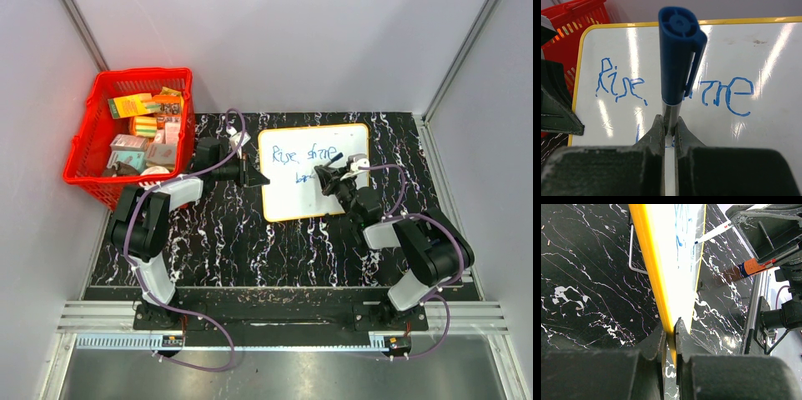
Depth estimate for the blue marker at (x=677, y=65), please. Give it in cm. 5.2 cm.
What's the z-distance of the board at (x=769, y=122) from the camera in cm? 15.8 cm.
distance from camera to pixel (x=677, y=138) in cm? 9.5 cm.
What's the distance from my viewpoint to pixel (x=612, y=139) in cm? 21.3 cm.
